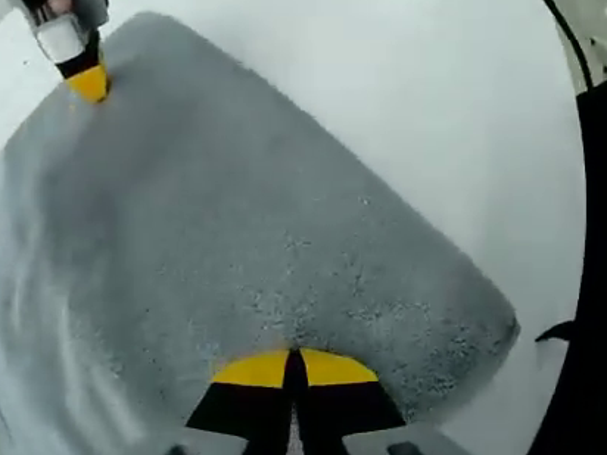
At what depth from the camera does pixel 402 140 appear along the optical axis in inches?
6.00

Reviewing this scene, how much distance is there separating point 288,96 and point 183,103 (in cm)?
6.2

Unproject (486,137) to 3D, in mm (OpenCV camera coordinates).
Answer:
(105, -50, 151)

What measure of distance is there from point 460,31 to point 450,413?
0.248 m

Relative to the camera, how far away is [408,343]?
114mm

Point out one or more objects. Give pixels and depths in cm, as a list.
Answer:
- round white table [438,41]: 17.8 cm

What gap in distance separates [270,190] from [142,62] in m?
0.157

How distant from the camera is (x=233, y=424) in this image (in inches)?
2.60

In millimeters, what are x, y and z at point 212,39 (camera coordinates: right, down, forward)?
(-67, -137, 191)

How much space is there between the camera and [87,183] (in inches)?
6.02

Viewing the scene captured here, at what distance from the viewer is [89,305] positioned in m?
0.124

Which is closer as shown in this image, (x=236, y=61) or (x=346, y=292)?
(x=346, y=292)

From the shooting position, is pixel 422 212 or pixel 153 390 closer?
pixel 153 390

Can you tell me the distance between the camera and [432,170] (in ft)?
0.479

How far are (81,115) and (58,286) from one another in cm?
12.5

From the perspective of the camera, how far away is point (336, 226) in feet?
0.427

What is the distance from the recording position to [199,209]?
0.444 feet

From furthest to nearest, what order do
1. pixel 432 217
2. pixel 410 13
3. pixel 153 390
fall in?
pixel 410 13
pixel 432 217
pixel 153 390
